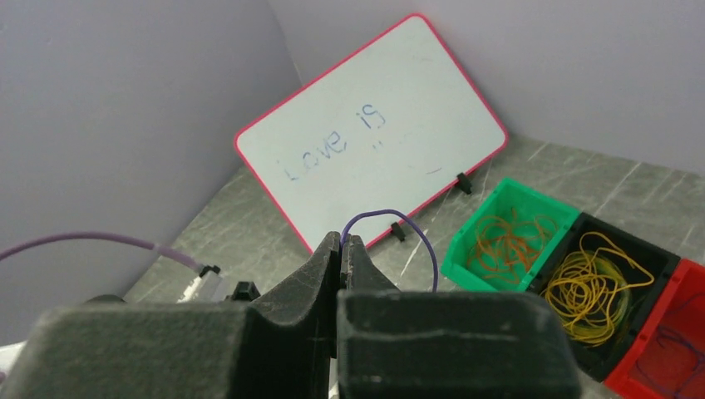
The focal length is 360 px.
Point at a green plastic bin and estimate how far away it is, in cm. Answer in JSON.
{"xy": [512, 201], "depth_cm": 58.6}
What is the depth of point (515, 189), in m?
0.57
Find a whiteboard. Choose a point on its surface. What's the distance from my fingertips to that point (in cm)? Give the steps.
Where the fingertips would meet: at (345, 243), depth: about 14.9 cm
Whiteboard: at (366, 145), depth: about 64.6 cm
Ahead = object depth - fingertip depth = 64.6 - 14.9 = 49.7 cm
Right of the fingertips: about 1.9 cm
Down from the fingertips: about -11.3 cm
Total distance = sqrt(ahead^2 + right^2 + down^2) = sqrt(49.7^2 + 1.9^2 + (-11.3)^2) = 51.0 cm
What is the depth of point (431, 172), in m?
0.65
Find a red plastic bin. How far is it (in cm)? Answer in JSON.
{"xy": [659, 357], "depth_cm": 44.9}
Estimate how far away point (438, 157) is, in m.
0.65
